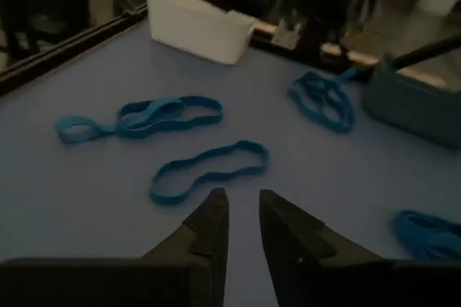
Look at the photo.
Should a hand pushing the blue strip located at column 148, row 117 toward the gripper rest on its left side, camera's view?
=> Yes
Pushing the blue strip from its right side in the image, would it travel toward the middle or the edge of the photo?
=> The edge
